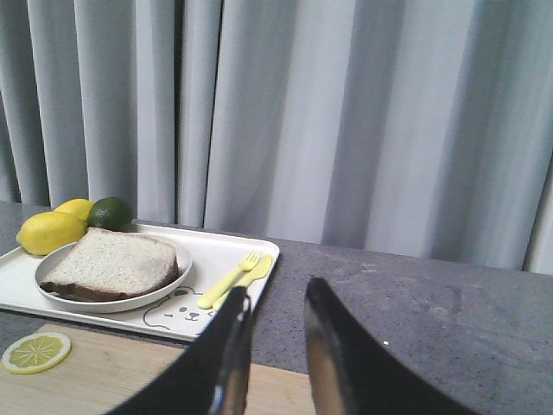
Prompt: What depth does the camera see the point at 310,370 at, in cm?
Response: 10.2 cm

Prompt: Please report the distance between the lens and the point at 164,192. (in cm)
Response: 76.5 cm

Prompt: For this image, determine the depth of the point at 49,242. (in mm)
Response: 617 mm

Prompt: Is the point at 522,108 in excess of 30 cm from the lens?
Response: yes

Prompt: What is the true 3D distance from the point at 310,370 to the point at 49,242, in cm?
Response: 61.3 cm

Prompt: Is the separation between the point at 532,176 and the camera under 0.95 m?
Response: yes

